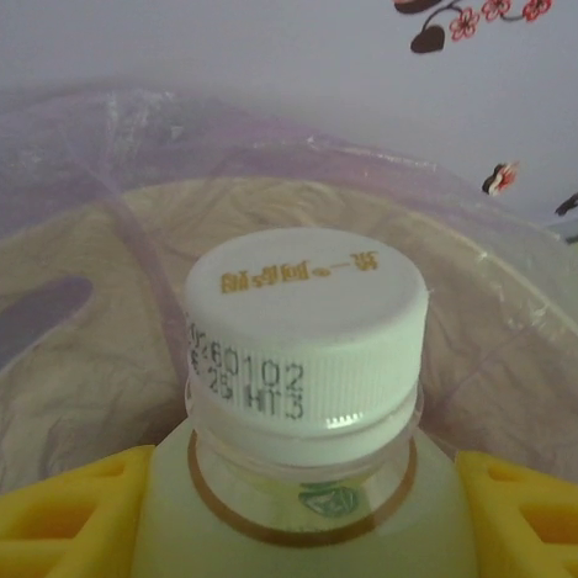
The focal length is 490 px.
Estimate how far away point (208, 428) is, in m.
0.065
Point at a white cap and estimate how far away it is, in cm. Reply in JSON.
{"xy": [307, 317], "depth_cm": 5.8}
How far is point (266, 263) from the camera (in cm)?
6.8
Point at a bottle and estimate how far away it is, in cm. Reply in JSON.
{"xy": [298, 480], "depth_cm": 6.3}
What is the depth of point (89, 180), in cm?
17.6
